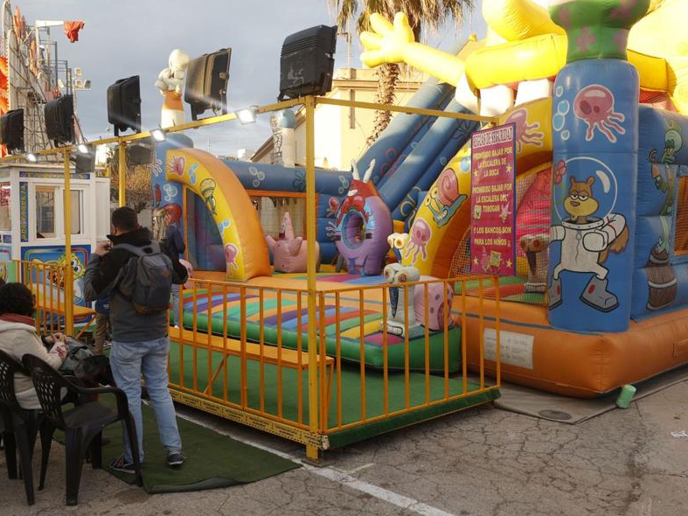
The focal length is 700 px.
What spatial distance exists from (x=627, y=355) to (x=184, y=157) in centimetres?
647

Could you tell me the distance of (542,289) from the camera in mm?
7310

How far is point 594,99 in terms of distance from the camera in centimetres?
636

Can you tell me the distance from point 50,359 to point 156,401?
2.44ft

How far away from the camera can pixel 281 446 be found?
514cm

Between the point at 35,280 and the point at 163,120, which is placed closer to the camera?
the point at 35,280

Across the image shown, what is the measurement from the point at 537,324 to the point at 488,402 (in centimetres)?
94

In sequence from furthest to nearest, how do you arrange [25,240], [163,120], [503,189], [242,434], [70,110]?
[163,120], [25,240], [70,110], [503,189], [242,434]

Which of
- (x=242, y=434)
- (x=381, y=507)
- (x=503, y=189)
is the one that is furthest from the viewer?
(x=503, y=189)

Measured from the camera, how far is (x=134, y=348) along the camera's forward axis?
14.5 ft

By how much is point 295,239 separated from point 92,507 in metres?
7.58

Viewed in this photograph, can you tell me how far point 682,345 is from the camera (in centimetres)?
716

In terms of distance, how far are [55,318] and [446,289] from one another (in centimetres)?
535

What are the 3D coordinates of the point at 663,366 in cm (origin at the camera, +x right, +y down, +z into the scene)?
(308, 105, 695)

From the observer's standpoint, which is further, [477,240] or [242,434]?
[477,240]

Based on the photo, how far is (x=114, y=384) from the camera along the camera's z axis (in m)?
4.94

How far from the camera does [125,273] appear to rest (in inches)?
170

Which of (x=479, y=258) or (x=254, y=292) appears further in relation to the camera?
(x=254, y=292)

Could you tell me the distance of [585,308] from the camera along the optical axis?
6.39 metres

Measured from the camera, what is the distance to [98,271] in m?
4.36

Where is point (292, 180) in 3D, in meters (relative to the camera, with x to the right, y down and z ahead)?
(-0.88, -1.30, 11.76)

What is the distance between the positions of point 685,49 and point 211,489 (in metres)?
8.88

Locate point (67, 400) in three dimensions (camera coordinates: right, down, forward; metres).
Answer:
(-1.82, 0.94, 4.54)
